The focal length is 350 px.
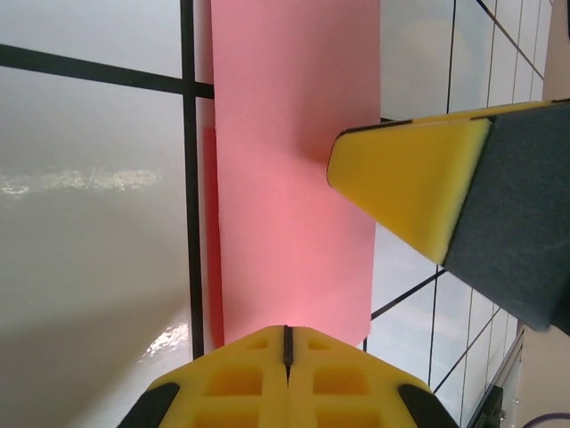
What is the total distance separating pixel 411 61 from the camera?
189mm

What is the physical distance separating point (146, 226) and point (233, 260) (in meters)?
0.031

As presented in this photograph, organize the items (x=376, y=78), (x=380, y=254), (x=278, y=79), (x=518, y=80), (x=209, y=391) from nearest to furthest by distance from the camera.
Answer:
1. (x=209, y=391)
2. (x=278, y=79)
3. (x=376, y=78)
4. (x=380, y=254)
5. (x=518, y=80)

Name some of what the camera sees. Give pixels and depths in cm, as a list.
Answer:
- paper (294, 178): 12.7 cm

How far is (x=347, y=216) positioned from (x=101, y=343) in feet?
0.346

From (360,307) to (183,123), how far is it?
120 millimetres

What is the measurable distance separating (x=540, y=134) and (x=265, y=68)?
0.253 ft

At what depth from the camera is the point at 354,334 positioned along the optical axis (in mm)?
167

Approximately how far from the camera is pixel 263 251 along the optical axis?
0.119 meters

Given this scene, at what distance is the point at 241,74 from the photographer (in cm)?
10.5

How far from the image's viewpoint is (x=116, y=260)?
8.4 centimetres

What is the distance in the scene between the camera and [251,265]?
11.6cm

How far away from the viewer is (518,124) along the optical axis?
75mm

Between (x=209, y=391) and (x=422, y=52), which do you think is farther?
(x=422, y=52)

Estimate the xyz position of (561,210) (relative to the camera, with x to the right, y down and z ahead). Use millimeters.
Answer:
(62, -1, 78)

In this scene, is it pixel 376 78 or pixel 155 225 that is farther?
pixel 376 78

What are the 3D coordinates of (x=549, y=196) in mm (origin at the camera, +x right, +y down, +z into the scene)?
(59, -4, 78)

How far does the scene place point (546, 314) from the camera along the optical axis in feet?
0.274
